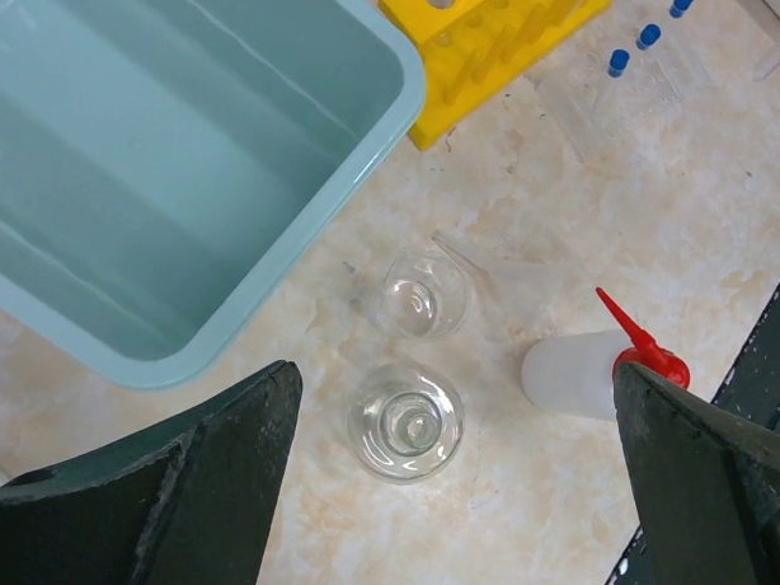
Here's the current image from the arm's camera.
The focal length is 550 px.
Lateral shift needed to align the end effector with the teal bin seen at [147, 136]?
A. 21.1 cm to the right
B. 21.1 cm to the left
B
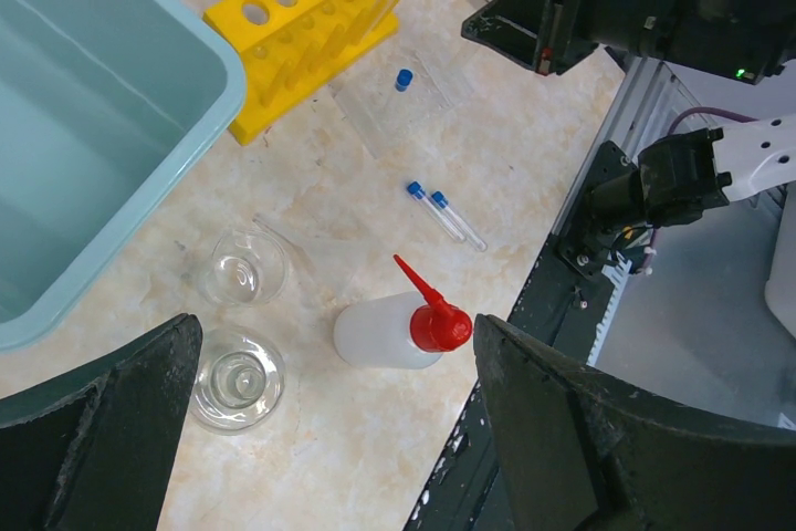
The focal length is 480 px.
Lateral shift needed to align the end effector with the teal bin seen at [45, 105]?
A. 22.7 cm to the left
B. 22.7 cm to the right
A
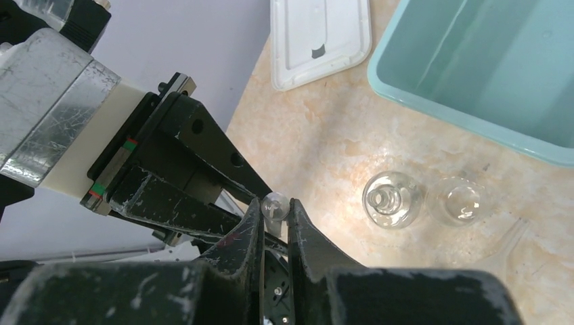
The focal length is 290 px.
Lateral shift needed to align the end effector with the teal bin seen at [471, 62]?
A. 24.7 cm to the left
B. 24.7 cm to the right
B
